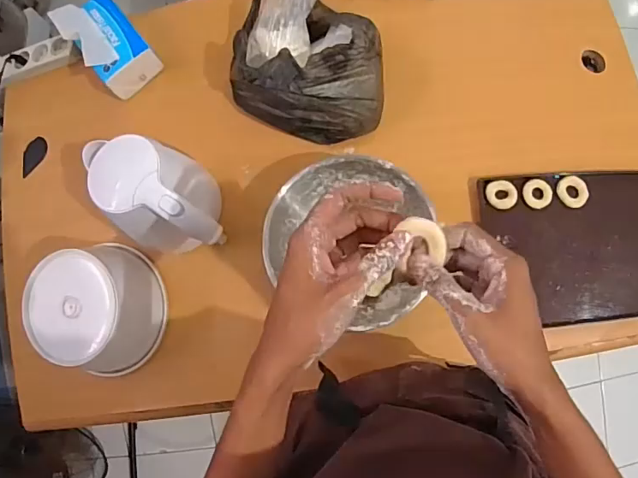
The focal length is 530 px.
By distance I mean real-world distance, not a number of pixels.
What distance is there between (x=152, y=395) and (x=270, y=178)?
39.0cm

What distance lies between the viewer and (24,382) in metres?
0.80

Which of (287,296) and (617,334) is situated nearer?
(287,296)

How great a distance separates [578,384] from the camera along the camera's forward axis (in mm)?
1372

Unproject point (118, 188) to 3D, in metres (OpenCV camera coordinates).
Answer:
(-0.247, -0.068, 0.620)

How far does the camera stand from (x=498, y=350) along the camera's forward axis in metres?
0.34

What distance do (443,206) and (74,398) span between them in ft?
2.22

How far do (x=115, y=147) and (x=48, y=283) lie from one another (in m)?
0.23

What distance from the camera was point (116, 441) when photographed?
1445 millimetres

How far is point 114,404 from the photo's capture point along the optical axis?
0.78m

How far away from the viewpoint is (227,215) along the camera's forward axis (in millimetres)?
834

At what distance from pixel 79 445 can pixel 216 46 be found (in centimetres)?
113.6

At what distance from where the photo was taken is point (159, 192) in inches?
24.17

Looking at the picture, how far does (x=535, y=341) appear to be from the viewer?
353mm

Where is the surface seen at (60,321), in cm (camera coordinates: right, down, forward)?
(-37.2, 10.8, 68.5)

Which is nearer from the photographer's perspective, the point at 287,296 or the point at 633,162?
the point at 287,296

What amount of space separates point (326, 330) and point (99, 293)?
446 millimetres

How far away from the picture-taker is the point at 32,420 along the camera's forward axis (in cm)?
80.3

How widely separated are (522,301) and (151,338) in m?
0.59

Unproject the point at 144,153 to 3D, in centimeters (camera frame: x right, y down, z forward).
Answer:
(-21.5, -11.0, 62.6)
